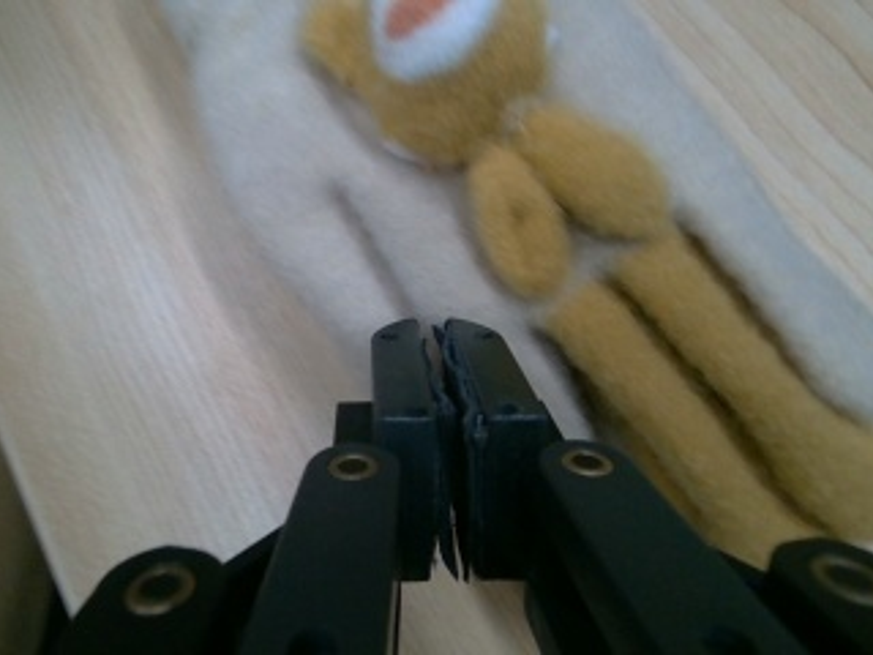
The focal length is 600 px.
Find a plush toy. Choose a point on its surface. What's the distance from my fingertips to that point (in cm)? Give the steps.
Where the fingertips would meet: at (427, 361), depth ~ 11.2 cm
Plush toy: at (778, 473), depth ~ 8.8 cm
Ahead = object depth - fingertip depth = 8.8 - 11.2 = -2.4 cm
Right of the fingertips ~ 5.1 cm
Down from the fingertips ~ 1.5 cm
Straight-line distance = sqrt(ahead**2 + right**2 + down**2) = sqrt((-2.4)**2 + 5.1**2 + 1.5**2) = 5.8 cm
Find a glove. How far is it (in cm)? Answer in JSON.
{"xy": [364, 225], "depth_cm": 9.8}
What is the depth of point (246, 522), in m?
0.133
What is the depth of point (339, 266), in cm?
9.8
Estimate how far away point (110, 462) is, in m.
0.139
